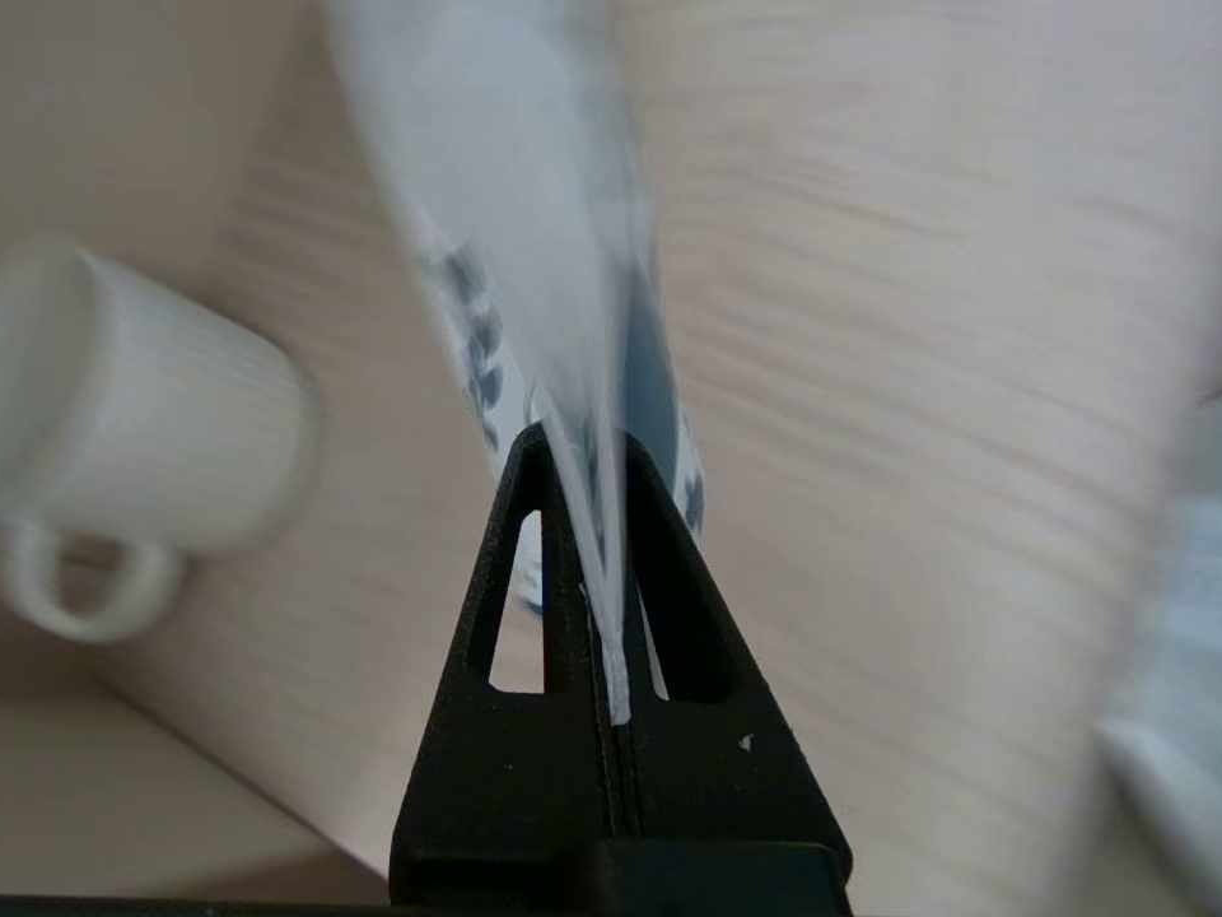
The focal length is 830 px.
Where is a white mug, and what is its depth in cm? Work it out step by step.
Position in the image: (121, 418)
Endpoints: (17, 610), (178, 295)
Size in the image = sqrt((178 - 17)**2 + (610 - 295)**2) = 354 px
Physical size ~ 11.9 cm
Depth = focal length * physical size / size in the image = 830 * 11.9 / 354 = 27.9 cm
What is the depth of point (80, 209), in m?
0.34
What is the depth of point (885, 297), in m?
0.24
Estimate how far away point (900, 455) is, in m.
0.22
